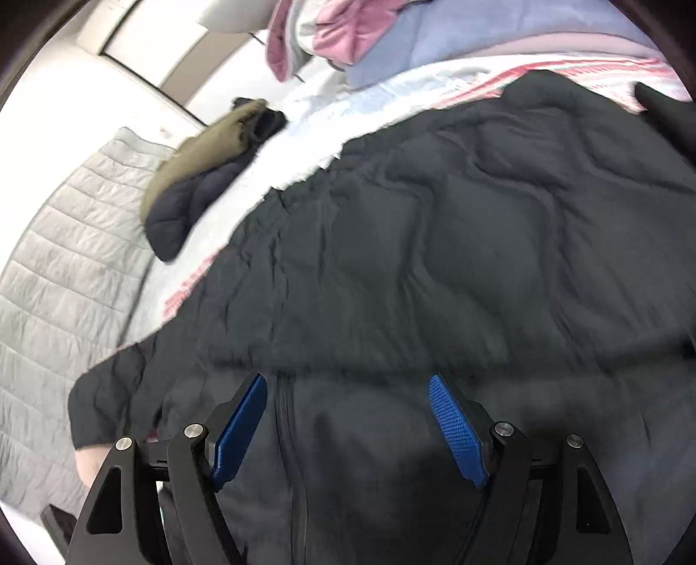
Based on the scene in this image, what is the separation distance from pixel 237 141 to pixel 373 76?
0.385 m

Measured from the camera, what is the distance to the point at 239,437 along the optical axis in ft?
0.239

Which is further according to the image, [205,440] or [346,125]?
[346,125]

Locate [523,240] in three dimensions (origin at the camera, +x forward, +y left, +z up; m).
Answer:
(0.097, -0.077, 0.028)

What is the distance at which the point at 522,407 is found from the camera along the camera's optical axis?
83mm

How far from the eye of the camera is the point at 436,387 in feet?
0.321

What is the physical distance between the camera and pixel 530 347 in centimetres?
8.4

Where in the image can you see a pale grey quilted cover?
(65,260)

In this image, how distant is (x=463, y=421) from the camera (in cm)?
7.1

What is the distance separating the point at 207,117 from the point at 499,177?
7.358 feet

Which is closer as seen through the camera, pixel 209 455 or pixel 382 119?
pixel 209 455

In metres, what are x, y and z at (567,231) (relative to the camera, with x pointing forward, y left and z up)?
(0.081, -0.093, 0.030)

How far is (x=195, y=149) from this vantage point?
0.535m

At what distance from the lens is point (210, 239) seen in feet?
1.556

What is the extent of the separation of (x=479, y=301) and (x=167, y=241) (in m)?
0.782

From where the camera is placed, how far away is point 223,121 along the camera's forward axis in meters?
0.522

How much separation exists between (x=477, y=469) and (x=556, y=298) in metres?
0.070

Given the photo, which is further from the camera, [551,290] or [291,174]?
[291,174]
